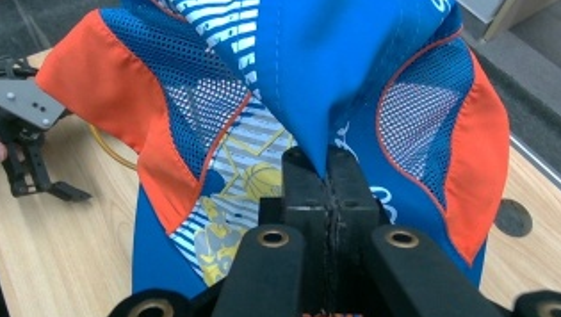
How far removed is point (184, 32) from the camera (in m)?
0.119

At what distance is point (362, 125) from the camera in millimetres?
129

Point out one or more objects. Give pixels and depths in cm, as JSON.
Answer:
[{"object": "cap", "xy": [298, 98], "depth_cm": 10.0}]

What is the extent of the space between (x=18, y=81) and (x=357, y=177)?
0.374 meters

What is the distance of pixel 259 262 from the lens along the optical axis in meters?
0.064

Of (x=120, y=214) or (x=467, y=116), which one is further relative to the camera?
(x=120, y=214)

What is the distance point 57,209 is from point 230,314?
456mm

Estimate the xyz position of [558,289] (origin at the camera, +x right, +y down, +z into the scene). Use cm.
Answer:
(30.3, 14.3, 42.0)

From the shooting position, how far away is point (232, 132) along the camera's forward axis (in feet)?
0.435

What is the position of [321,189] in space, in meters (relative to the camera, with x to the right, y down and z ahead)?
(0.009, 0.007, 0.089)

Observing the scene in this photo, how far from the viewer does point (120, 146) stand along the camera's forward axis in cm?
48.0

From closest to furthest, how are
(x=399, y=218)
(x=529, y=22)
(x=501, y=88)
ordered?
(x=399, y=218) < (x=501, y=88) < (x=529, y=22)

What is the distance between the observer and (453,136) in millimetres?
134

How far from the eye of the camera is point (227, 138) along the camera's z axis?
5.25 inches

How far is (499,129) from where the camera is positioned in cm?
13.6

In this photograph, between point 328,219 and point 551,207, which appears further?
point 551,207

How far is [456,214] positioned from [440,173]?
15 mm

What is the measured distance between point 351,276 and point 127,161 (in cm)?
43.6
